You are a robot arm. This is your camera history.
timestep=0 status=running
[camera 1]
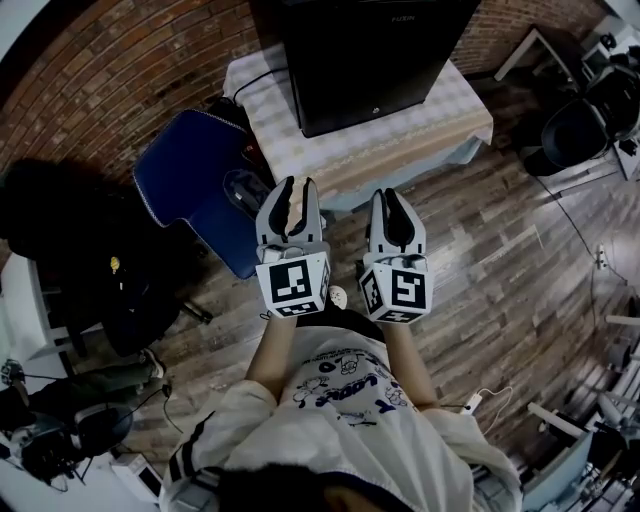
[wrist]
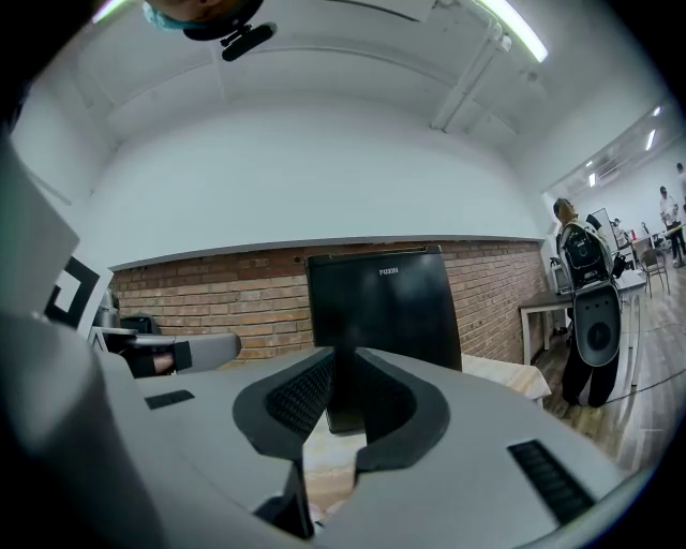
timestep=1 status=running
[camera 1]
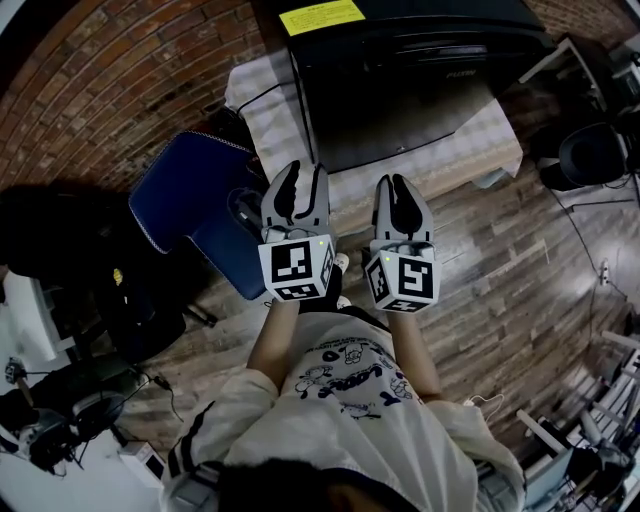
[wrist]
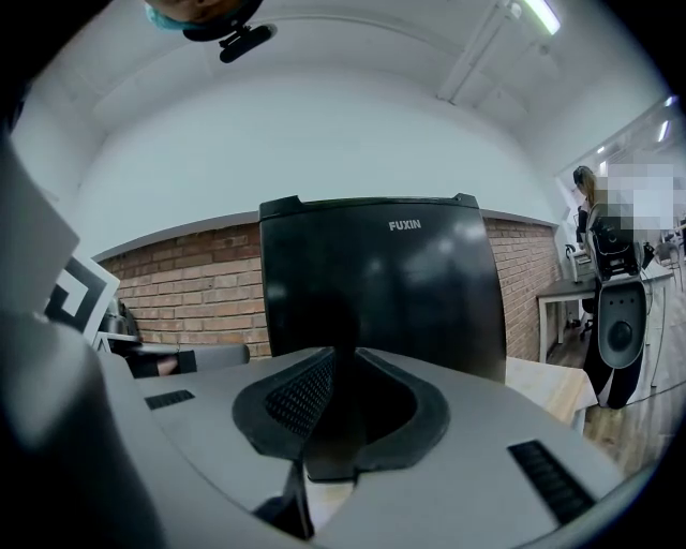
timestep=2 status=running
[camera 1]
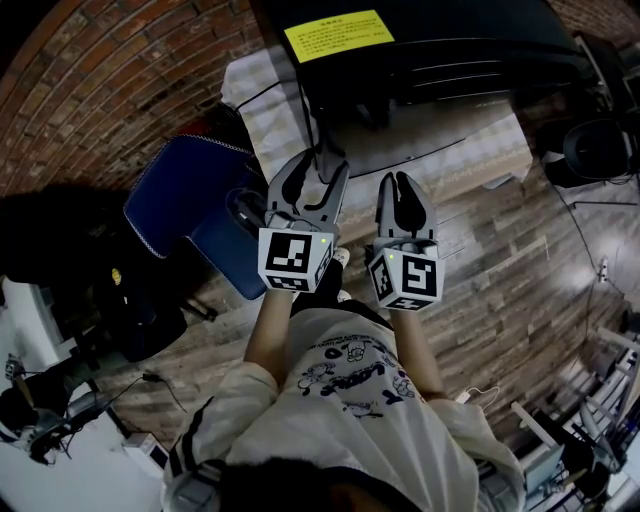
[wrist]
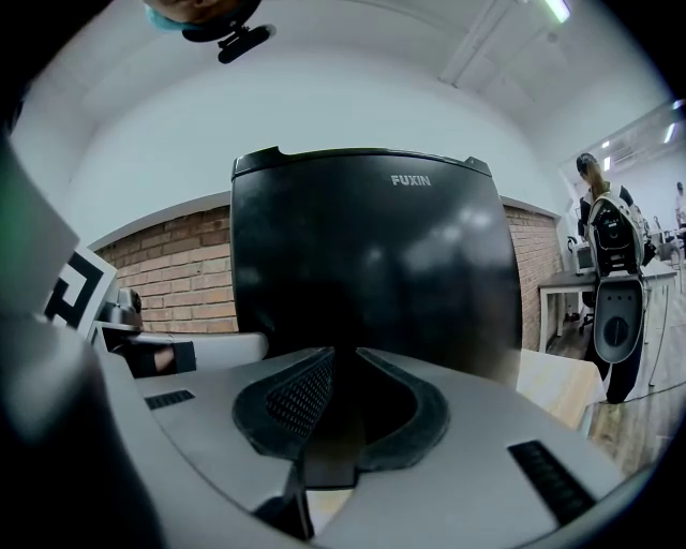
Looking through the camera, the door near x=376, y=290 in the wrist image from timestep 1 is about 21 centimeters away.
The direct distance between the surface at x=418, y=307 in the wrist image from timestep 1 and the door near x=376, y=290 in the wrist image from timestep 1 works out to 7 centimeters.
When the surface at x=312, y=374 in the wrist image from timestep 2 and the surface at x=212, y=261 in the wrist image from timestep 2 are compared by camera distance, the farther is the surface at x=212, y=261 in the wrist image from timestep 2.
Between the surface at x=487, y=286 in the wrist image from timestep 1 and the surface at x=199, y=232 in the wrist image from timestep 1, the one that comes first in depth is the surface at x=487, y=286 in the wrist image from timestep 1.
